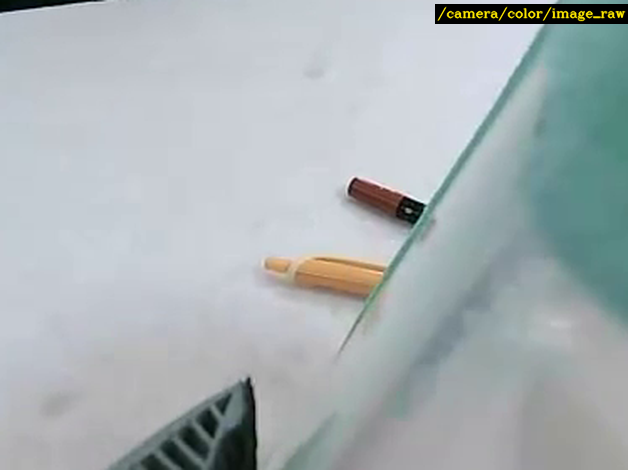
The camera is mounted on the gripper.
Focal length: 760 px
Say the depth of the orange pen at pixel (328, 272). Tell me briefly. About 12.0 inches.
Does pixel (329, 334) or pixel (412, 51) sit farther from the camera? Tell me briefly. Pixel (412, 51), it's more distant.
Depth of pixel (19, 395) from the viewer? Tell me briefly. I'd estimate 10.6 inches.
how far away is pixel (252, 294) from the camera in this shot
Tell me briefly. Roughly 11.9 inches from the viewpoint.
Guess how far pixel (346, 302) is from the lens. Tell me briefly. Roughly 11.8 inches.
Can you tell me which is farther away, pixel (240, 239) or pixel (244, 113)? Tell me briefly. Pixel (244, 113) is the farther one.
